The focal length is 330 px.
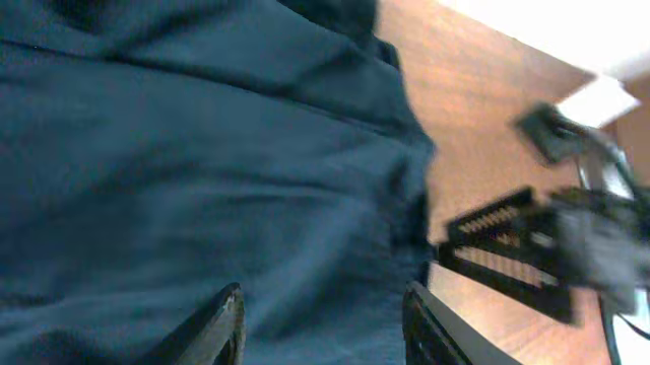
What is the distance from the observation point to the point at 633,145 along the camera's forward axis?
71.6 centimetres

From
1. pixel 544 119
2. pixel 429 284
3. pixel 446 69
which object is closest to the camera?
pixel 544 119

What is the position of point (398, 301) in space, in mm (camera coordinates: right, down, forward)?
(61, 100, 276)

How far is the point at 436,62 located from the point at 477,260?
23.5 cm

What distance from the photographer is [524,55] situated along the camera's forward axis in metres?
0.50

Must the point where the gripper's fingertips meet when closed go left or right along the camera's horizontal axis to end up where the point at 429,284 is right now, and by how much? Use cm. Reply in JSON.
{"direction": "right", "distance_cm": 9.5}

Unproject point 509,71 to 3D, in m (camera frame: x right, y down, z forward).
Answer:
(0.260, -0.159, 0.464)

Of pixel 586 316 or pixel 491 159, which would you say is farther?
pixel 586 316

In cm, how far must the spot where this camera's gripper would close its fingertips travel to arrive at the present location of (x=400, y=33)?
31.2

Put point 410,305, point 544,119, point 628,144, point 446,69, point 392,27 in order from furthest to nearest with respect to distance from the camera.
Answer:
point 628,144
point 446,69
point 392,27
point 544,119
point 410,305

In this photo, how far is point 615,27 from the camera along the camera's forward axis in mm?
496

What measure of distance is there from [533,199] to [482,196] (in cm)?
11.1

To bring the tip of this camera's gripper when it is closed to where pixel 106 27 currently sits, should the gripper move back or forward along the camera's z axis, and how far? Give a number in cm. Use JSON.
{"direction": "forward", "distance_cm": 6.6}

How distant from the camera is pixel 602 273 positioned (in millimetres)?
172

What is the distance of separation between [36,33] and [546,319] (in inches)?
22.12

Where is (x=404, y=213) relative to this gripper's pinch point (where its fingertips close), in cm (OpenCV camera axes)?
(7.3, -0.6, 20.7)

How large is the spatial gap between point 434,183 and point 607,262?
16.9cm

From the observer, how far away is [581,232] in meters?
0.17

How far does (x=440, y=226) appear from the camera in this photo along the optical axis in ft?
1.07

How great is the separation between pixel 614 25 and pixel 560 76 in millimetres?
101

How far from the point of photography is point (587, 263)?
0.17 metres

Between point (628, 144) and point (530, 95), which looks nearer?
point (530, 95)

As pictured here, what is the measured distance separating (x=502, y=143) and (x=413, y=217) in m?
0.20

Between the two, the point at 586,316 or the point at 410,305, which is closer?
the point at 410,305

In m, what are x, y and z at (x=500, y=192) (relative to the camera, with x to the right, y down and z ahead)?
(0.214, 0.011, 0.403)

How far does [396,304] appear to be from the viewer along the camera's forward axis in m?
0.27

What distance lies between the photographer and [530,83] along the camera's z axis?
0.50 metres
